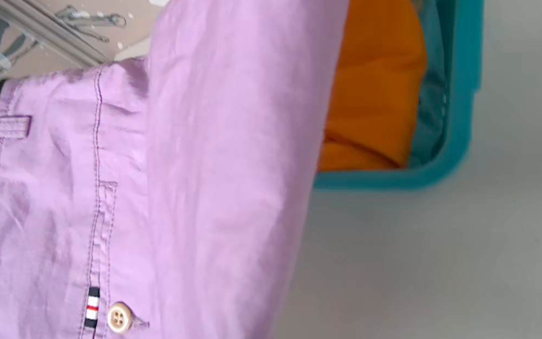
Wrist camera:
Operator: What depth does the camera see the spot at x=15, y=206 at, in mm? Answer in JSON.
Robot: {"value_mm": 206}
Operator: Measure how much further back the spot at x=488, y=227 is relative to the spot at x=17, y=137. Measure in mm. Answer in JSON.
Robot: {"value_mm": 100}
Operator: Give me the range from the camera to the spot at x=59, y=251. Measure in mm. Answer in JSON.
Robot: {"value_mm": 199}
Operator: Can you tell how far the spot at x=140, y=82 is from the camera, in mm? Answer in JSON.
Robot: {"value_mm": 198}
